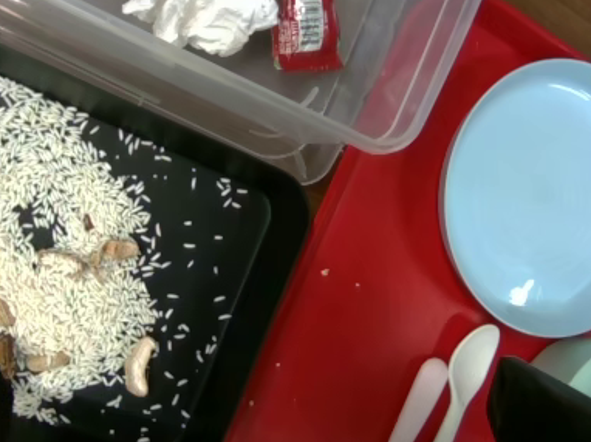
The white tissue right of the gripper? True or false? false
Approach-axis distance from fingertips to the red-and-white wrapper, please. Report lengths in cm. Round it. 22 cm
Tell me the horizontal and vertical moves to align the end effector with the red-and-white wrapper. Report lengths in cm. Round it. right 3 cm, then up 4 cm
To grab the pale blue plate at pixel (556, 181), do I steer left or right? right
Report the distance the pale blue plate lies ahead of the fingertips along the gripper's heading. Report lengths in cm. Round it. 26 cm
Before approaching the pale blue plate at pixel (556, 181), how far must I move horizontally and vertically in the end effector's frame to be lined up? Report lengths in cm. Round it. right 22 cm, then down 7 cm
